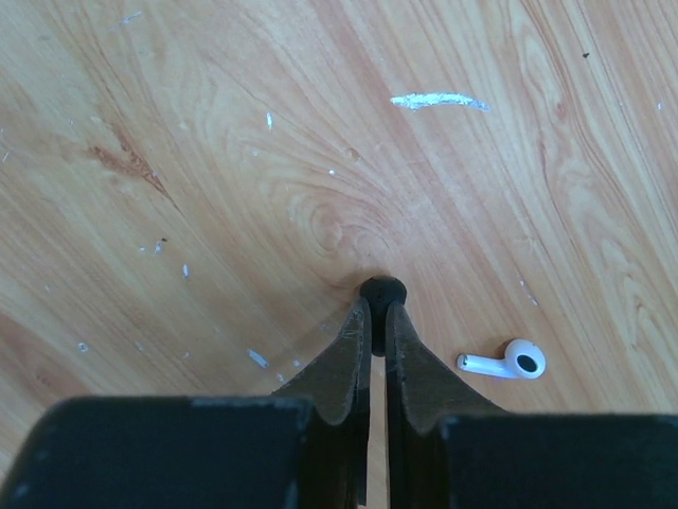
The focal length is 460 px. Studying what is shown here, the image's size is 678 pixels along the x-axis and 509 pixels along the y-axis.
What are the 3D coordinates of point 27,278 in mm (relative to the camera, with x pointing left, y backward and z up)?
(93, -146, -7)

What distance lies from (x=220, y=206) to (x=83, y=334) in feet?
0.20

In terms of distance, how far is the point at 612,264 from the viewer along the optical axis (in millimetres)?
171

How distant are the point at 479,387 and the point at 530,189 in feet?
0.26

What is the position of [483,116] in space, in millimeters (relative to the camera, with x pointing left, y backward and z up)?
(-50, -153, 47)

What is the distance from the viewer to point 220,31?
13.8 cm

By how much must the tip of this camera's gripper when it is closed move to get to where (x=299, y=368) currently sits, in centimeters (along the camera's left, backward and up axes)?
(2.7, -1.5, -2.1)

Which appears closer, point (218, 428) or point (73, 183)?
point (218, 428)

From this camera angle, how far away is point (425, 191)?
6.13 inches

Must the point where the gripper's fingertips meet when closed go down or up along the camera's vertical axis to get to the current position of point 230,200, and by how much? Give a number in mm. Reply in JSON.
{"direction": "up", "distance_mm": 36}

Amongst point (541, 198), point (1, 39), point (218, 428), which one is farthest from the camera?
point (541, 198)

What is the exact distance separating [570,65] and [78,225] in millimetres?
169

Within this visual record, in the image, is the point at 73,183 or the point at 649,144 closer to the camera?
the point at 73,183

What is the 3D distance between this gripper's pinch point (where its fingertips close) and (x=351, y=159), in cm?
5.1

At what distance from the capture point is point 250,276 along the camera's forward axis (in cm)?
15.5

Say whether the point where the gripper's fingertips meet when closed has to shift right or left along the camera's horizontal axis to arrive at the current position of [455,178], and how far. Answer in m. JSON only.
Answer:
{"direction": "right", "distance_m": 0.027}

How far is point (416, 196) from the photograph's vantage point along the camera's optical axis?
0.511 ft

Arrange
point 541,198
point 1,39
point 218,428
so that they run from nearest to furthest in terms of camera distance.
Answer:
point 218,428 < point 1,39 < point 541,198

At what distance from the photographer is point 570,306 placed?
0.17 metres

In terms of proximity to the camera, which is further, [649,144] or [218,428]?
[649,144]

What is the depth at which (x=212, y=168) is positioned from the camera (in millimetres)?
146

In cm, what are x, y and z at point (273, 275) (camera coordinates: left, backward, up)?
(2.1, -15.5, -0.7)

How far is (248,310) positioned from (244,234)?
0.084 feet

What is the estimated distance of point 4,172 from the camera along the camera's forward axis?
14.0 cm

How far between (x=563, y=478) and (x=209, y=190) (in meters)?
0.13

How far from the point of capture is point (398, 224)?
157 mm
